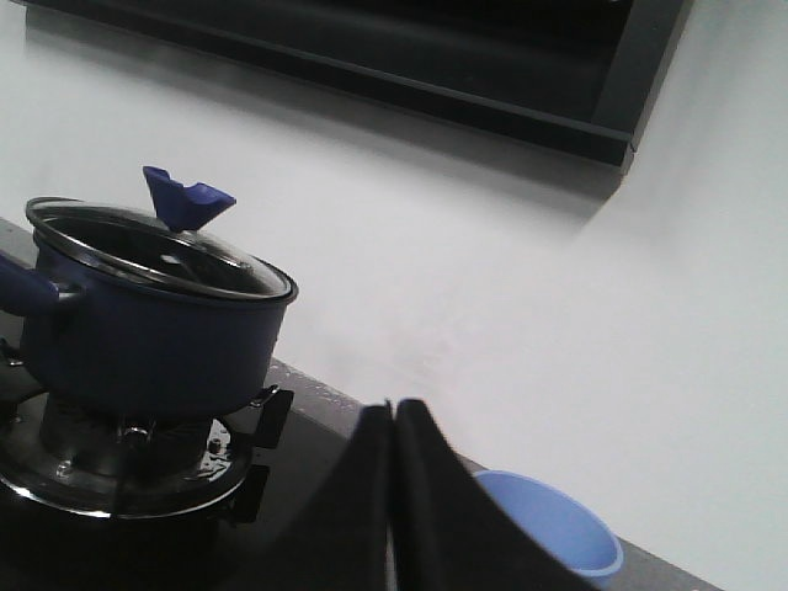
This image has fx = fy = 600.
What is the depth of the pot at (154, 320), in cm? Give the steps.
Real size ≈ 14.2 cm
Edges: (97, 410), (181, 185)
Size in the image = sqrt((181 - 97)^2 + (410 - 185)^2) = 240 px
Depth = focal length * real size / size in the image = 600 * 14.2 / 240 = 35.5 cm
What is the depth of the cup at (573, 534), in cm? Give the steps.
Real size ≈ 8.2 cm
Edges: (495, 470), (617, 570)
Size in the image = sqrt((617 - 495)^2 + (570 - 470)^2) = 158 px
Depth = focal length * real size / size in the image = 600 * 8.2 / 158 = 31.1 cm
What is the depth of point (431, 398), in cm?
61.6
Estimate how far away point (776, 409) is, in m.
0.49
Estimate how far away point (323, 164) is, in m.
0.65
